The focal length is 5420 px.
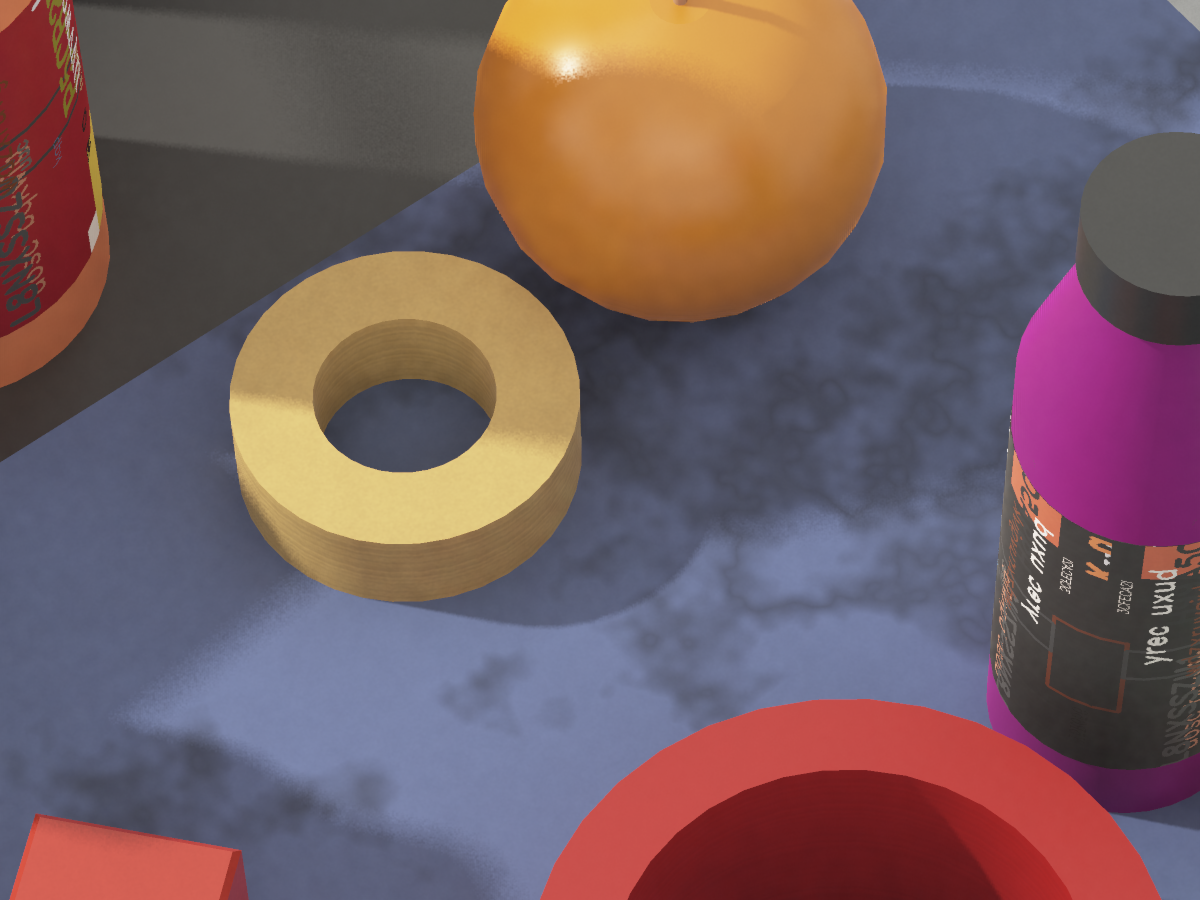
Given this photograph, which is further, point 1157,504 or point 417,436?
point 417,436

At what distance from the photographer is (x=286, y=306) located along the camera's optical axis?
0.950 meters

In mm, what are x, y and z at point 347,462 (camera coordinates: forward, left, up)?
(933, 43, -2)

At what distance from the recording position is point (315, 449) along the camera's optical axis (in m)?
0.934

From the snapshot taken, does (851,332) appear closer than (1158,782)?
No

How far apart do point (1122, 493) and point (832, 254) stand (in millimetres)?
131

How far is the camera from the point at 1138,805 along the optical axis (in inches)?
35.95

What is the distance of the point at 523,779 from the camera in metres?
0.920

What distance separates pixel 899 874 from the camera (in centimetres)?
89.2

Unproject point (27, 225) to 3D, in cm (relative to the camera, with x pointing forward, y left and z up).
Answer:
(93.3, 9.9, 3.9)

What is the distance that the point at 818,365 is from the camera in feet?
3.166

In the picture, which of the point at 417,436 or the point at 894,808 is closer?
the point at 894,808

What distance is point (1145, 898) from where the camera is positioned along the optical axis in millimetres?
852

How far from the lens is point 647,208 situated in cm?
92.3

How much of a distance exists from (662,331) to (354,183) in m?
0.065

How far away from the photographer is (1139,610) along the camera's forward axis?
859 mm

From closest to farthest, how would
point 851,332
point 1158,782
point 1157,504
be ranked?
point 1157,504
point 1158,782
point 851,332

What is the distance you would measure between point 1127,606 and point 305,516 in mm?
151

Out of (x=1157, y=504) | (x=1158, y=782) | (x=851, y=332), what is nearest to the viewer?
(x=1157, y=504)

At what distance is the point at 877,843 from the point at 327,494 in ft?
0.383

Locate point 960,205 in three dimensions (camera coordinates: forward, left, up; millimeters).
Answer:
(983, -65, 44)

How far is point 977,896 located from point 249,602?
0.142 m

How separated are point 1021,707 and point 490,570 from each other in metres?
0.098
